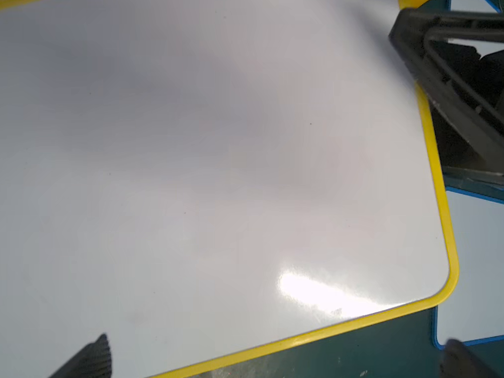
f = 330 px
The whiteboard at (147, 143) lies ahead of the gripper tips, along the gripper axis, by 9.6 centimetres.
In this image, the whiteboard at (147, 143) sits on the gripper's left.
